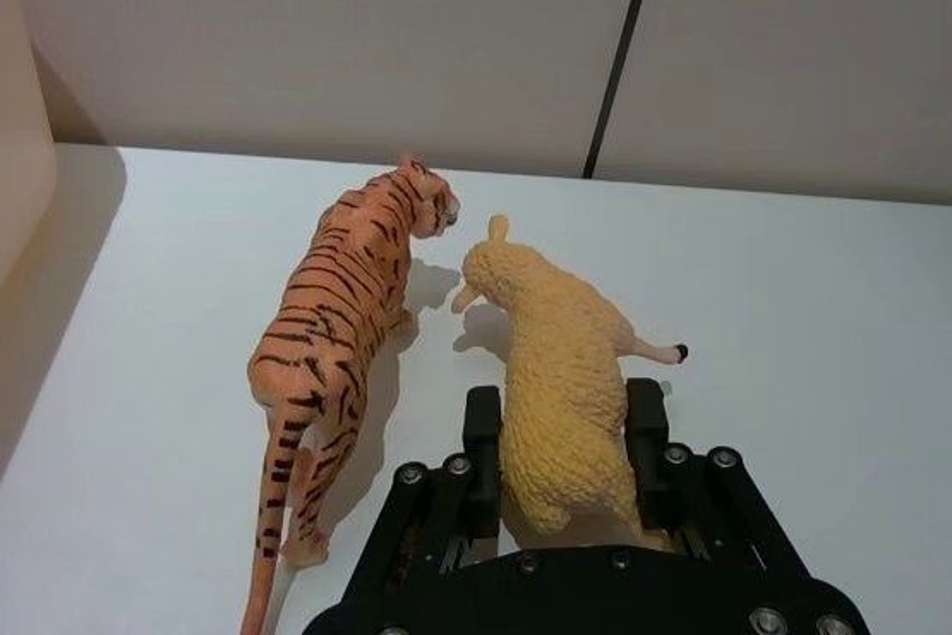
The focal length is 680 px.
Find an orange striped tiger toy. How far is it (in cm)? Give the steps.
Pixel: (333, 342)
Opposite edges: (251, 388), (360, 430)
Span in the image = sqrt((360 - 251)**2 + (430 - 388)**2) = 117 px
Real span ~ 2.6 cm
Distance from the camera = focal length * real span / span in the image = 680 * 2.6 / 117 = 15.1 cm
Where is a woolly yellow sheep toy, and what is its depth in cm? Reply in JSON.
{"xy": [549, 349], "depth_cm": 17.1}
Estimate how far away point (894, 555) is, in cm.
20.0
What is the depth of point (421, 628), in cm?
10.6
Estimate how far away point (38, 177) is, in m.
0.20
